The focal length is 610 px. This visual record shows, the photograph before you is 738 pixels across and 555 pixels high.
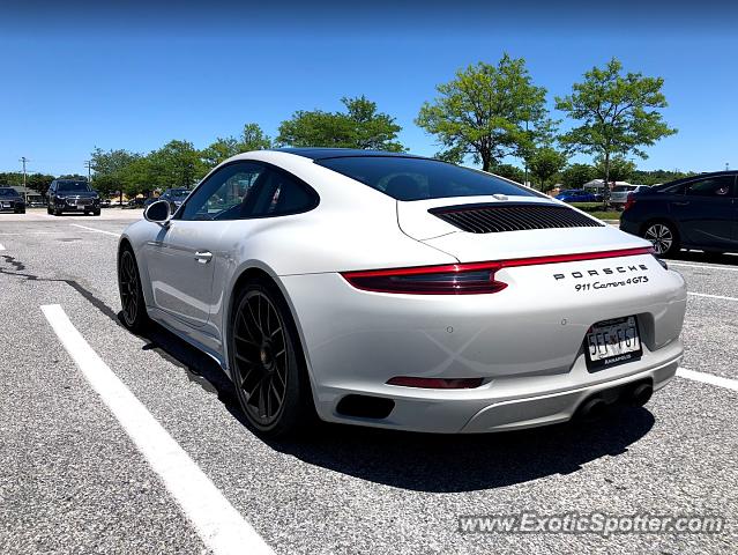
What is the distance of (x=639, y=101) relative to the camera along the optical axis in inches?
1540

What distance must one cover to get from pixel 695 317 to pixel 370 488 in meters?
4.51

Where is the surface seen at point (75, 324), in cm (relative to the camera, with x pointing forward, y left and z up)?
(547, 262, -42)

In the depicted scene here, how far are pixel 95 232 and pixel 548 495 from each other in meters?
17.6

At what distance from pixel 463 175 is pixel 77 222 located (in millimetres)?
24190

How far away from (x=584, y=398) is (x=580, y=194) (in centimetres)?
6815

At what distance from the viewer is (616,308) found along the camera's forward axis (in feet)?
8.14

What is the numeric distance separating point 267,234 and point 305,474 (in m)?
1.13

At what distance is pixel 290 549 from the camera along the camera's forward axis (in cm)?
205

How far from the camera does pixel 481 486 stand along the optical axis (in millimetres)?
2508

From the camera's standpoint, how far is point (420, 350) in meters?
2.29

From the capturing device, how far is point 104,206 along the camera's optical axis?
257 ft

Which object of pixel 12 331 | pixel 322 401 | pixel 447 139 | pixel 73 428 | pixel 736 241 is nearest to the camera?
pixel 322 401

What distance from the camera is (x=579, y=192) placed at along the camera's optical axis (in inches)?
2677

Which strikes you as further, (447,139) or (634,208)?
(447,139)

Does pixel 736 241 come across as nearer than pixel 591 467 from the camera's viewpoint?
No

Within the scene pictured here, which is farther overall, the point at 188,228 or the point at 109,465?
the point at 188,228

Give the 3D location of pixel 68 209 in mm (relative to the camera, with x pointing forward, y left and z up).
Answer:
(30719, 15037, 3383)

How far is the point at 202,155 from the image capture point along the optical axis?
2901 inches

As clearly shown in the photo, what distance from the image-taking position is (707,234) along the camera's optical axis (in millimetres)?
10070

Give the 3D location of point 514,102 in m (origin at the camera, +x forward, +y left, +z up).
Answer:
(45.19, -10.72, 12.89)

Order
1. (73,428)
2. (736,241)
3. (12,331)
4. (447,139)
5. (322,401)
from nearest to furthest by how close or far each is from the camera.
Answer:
(322,401)
(73,428)
(12,331)
(736,241)
(447,139)

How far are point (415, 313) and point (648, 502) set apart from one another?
118 cm
